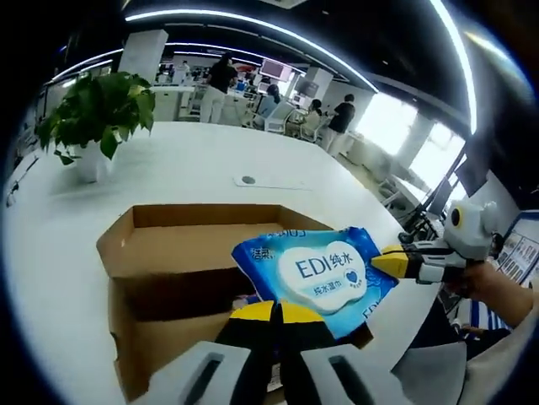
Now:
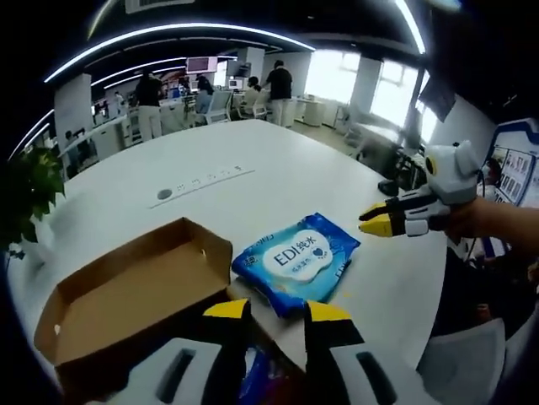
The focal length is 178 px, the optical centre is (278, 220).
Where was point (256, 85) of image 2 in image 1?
[318, 109]
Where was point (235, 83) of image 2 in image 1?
[298, 99]
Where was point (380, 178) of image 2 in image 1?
[401, 230]
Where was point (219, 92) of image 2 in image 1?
[285, 103]
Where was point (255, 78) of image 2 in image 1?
[318, 102]
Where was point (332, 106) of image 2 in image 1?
[376, 151]
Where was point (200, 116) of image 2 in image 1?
[259, 117]
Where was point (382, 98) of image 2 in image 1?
[424, 158]
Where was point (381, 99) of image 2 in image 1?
[423, 158]
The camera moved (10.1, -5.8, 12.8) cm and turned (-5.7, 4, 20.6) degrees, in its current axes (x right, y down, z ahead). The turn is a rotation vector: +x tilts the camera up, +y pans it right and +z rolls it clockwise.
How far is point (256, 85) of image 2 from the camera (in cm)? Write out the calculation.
In image 1: (318, 109)
Lens distortion: too large to triangulate
Depth by eye ≈ 233.6 cm
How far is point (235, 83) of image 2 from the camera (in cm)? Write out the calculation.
In image 1: (298, 99)
Lens distortion: too large to triangulate
Depth by eye ≈ 257.6 cm
